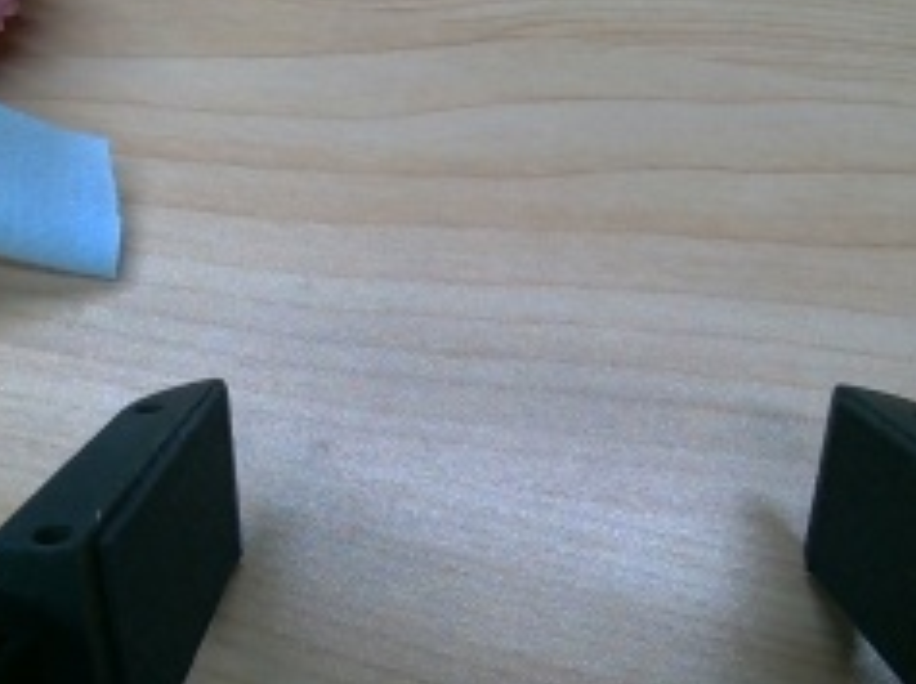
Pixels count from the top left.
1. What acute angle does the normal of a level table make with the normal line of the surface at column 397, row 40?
about 0°
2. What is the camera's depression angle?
about 58°
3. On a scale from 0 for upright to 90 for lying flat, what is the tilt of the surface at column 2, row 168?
about 48°
